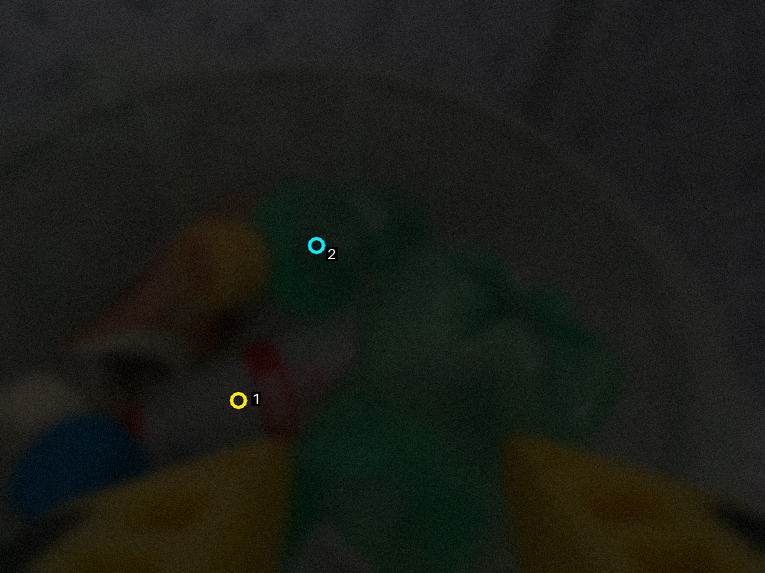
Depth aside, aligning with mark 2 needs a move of 1.2 inches to the left and 0.3 inches up.
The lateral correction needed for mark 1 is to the left.
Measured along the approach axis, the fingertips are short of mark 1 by 3.4 inches.
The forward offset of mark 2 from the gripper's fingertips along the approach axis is 4.1 inches.
